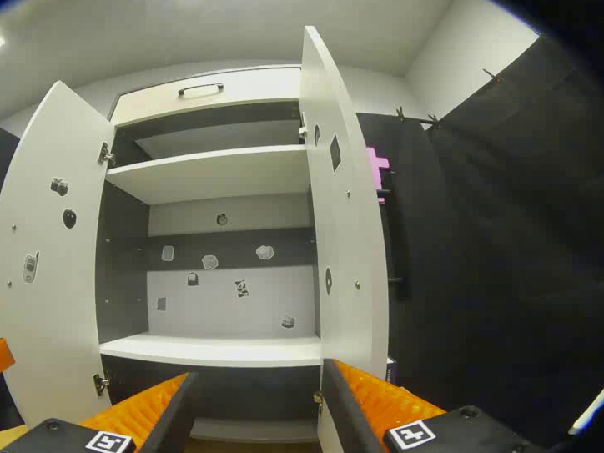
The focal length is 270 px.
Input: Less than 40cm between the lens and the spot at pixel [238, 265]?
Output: Nope
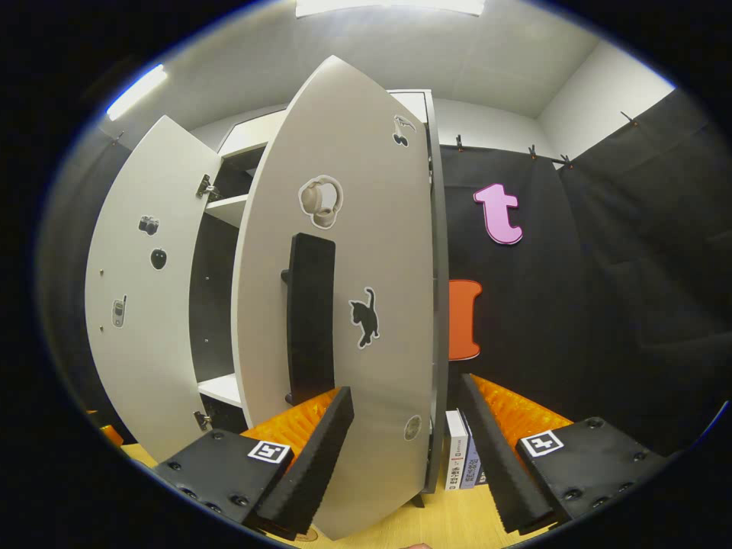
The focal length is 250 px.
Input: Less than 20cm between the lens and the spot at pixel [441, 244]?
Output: Nope
